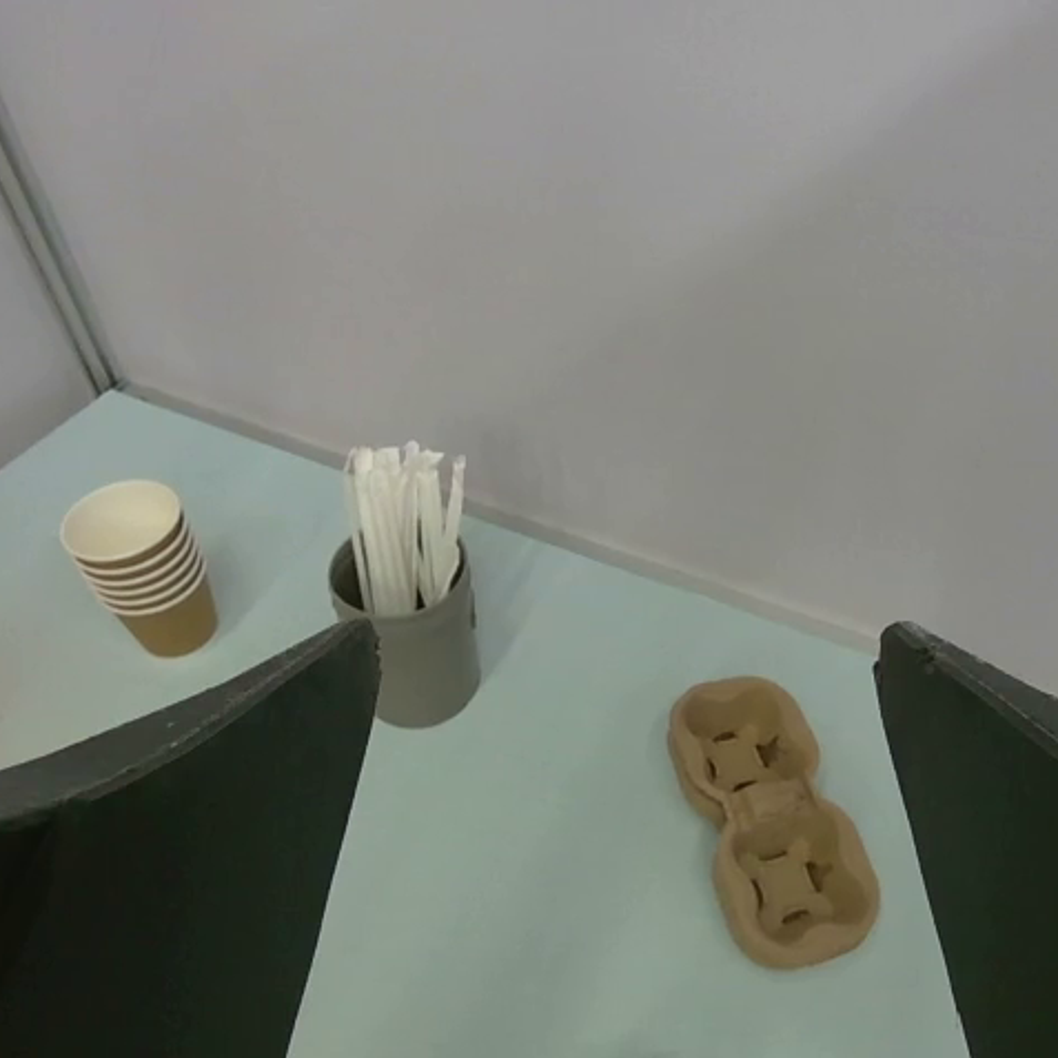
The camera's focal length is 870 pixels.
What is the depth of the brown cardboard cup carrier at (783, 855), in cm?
65.2
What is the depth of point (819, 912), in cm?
62.1
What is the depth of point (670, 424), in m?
0.772
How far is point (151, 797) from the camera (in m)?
0.080
